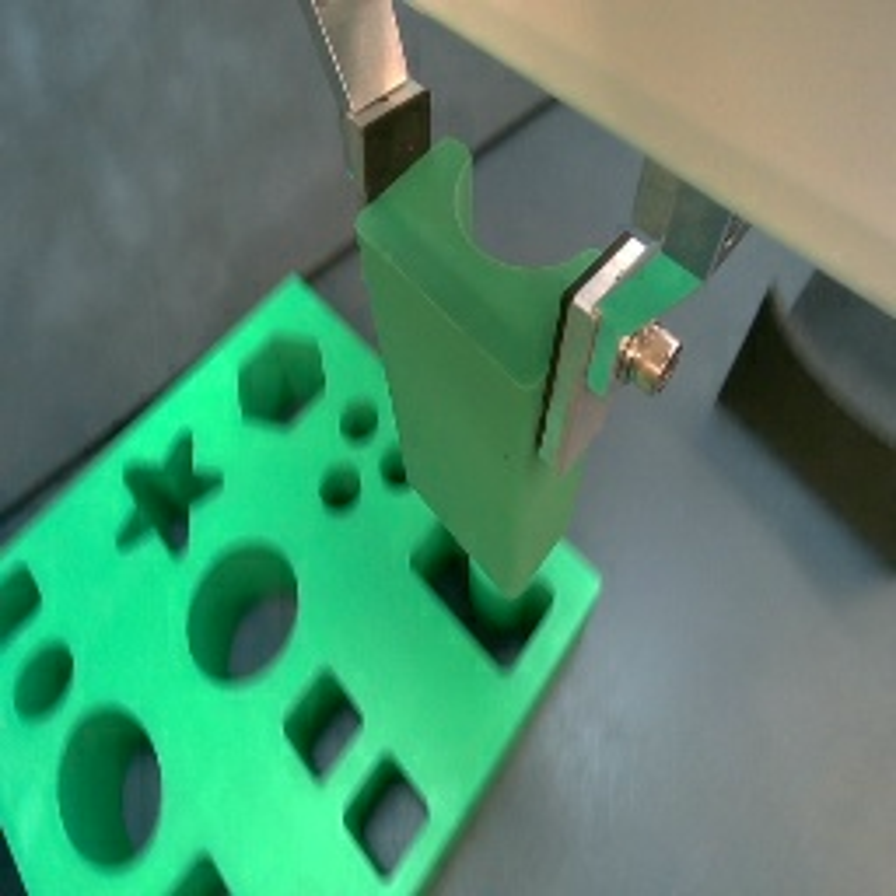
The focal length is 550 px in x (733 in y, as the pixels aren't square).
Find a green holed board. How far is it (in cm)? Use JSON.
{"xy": [267, 481], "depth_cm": 28.0}
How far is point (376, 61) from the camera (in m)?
0.128
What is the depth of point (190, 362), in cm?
37.6
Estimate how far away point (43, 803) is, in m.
0.223
